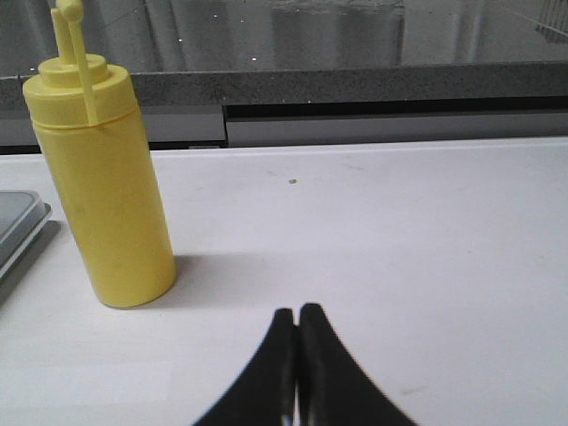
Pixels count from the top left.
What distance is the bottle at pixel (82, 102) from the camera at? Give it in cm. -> around 26.0 cm
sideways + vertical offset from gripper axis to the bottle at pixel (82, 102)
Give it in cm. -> 12.4 cm to the left, then 3.8 cm up
